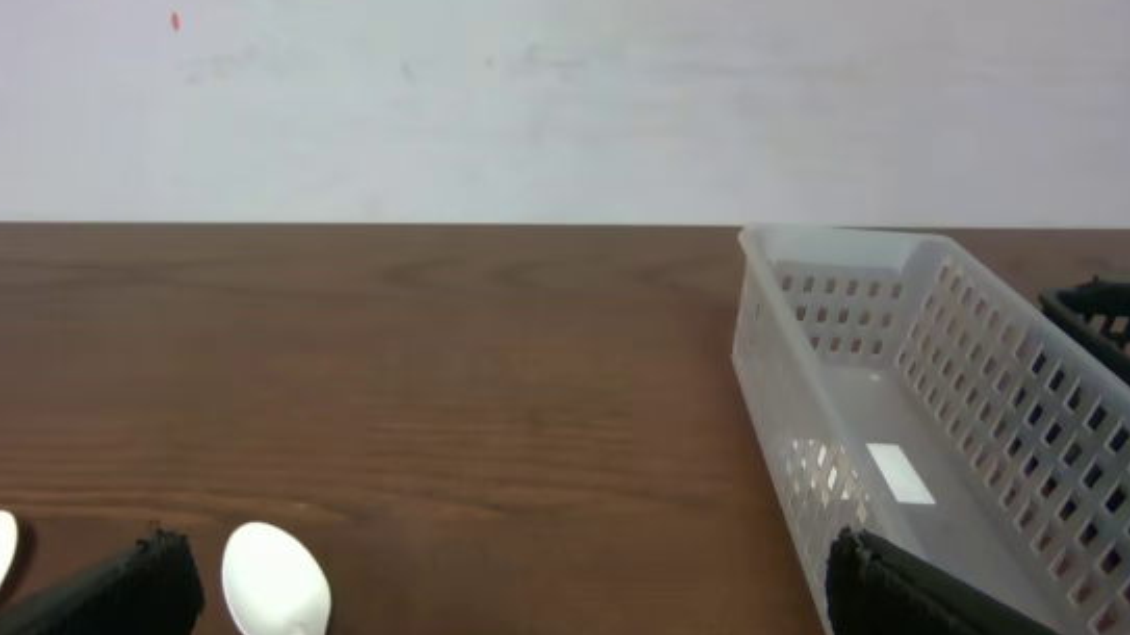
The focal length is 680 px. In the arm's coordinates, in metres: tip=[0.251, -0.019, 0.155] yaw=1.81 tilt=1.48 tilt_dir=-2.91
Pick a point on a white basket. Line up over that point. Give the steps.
White basket: pixel (937, 371)
Going straight down, the gripper lands: below the picture
Offset right in the picture ≈ 0.256 m
Offset up in the picture ≈ 0.258 m
Picture right, in the arm's axes = (cos(yaw), sin(yaw)) = (cos(1.81), sin(1.81)) = (-0.237, 0.972)
Picture up, in the arm's axes = (-sin(yaw), cos(yaw)) = (-0.972, -0.237)
Move = offset right * picture right + offset up * picture up = 0.256 * (-0.237, 0.972) + 0.258 * (-0.972, -0.237) = (-0.311, 0.188) m
New position = tip + move = (0.251, -0.019) + (-0.311, 0.188) = (-0.060, 0.169) m
Length of the move = sqrt((-0.311)^2 + 0.188^2) = 0.363 m
Lined up to begin with (within 0.02 m)? 0.363 >= 0.02, so no
